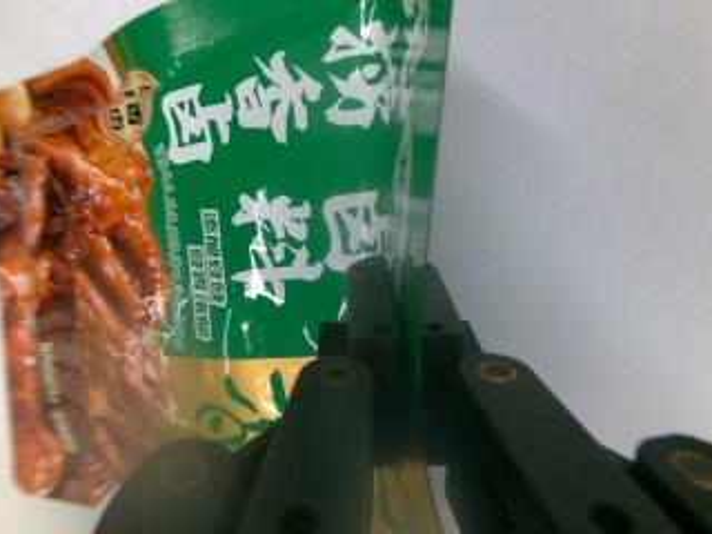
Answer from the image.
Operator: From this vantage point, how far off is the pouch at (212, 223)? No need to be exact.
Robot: 17 cm.
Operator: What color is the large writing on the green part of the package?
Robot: The large writing is white.
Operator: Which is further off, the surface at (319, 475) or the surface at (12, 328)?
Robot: The surface at (12, 328).
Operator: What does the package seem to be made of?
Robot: Shiny, flexible plastic film
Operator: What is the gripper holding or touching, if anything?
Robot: The gripper is pinching the edge of a green food packet.
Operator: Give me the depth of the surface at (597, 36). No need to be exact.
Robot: 14 cm.
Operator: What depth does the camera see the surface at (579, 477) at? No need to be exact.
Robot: 5 cm.
